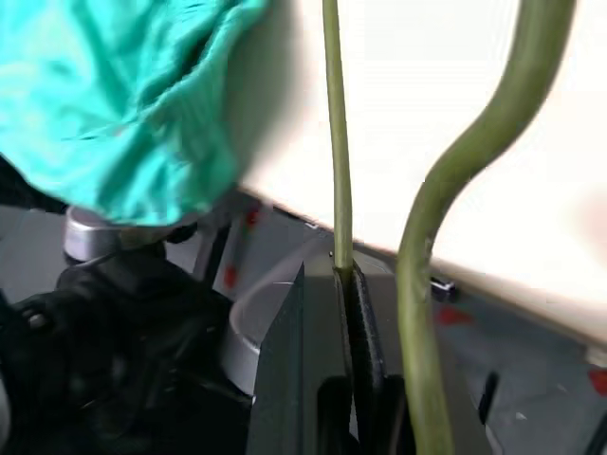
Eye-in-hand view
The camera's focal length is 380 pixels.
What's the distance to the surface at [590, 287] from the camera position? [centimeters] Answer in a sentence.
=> The camera sees the surface at [590, 287] at a depth of 8.8 cm.
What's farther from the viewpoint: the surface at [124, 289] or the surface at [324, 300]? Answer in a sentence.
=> When the surface at [124, 289] and the surface at [324, 300] are compared by camera distance, the farther is the surface at [124, 289].
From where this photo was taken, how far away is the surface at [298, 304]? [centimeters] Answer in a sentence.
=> The distance from the camera to the surface at [298, 304] comes out to 7.2 cm.
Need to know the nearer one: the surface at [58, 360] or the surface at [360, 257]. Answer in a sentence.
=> Looking at the surface at [58, 360] and the surface at [360, 257], what sits nearer the lens is the surface at [360, 257].
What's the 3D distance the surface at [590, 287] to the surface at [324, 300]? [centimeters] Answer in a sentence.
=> The surface at [324, 300] lies at a distance from the surface at [590, 287] of about 6.6 cm.
